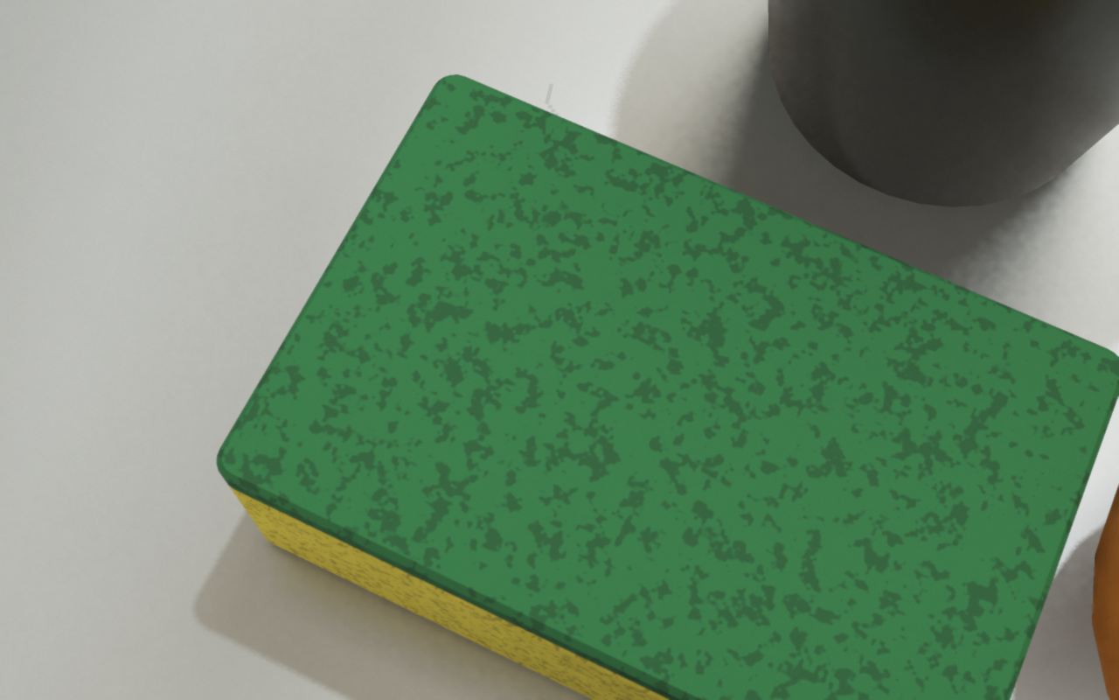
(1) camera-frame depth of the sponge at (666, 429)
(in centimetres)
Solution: around 20.5 cm
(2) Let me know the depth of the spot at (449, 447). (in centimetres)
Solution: around 20.4 cm
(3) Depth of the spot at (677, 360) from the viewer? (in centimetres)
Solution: around 20.9 cm
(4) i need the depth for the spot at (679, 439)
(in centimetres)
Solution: around 20.5 cm
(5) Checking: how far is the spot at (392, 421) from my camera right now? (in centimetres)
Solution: around 20.5 cm
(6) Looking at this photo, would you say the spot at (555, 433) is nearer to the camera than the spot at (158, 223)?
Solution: yes
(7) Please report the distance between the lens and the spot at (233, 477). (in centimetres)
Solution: around 20.2 cm
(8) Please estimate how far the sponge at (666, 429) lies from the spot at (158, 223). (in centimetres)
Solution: around 10.5 cm
